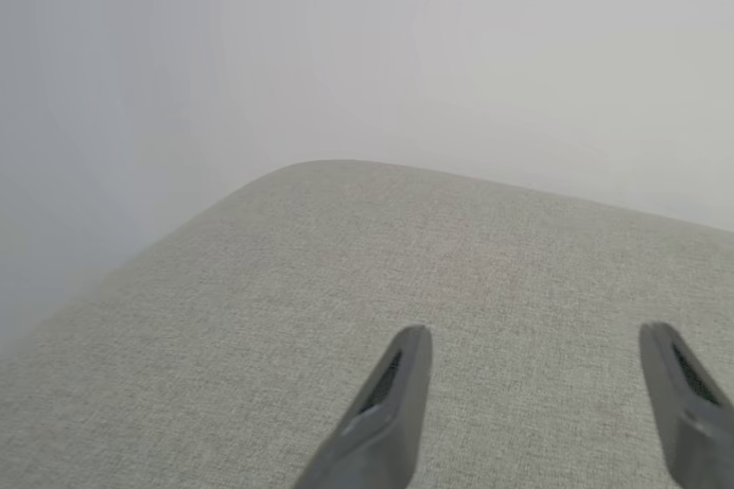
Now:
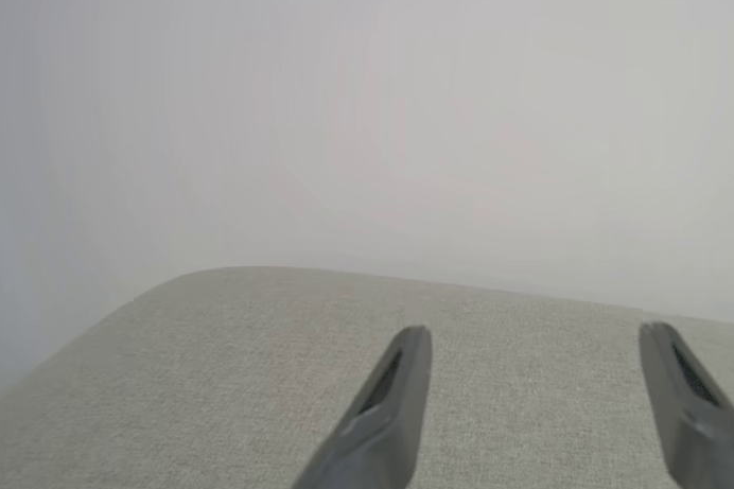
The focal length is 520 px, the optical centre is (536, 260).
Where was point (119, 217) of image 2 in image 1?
[236, 110]
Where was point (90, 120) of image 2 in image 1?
[217, 14]
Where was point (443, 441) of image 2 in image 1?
[551, 300]
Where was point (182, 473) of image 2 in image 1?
[334, 302]
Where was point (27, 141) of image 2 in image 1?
[158, 32]
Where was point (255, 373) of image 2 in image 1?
[382, 236]
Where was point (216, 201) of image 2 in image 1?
[325, 99]
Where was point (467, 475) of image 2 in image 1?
[573, 327]
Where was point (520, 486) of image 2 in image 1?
[620, 339]
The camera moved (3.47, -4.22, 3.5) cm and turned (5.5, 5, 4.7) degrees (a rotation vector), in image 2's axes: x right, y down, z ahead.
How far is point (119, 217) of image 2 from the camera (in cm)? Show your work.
Match in image 1: (236, 110)
Lens distortion: too large to triangulate
Depth by eye ≈ 54.4 cm
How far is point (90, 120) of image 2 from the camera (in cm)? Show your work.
Match in image 1: (217, 14)
Lens distortion: too large to triangulate
Depth by eye ≈ 49.7 cm
